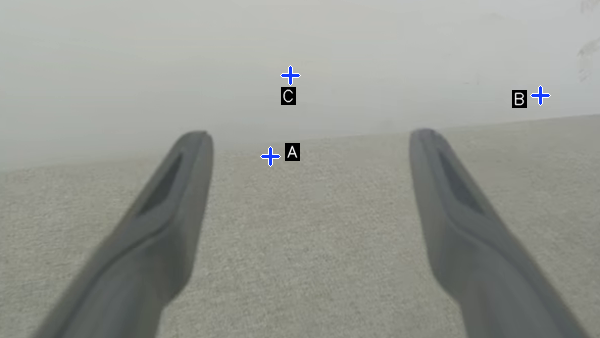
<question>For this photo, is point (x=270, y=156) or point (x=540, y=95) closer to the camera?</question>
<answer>point (x=270, y=156)</answer>
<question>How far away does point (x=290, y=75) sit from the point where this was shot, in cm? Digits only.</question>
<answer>60.9</answer>
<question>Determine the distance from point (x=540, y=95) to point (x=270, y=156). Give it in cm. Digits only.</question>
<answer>53.7</answer>
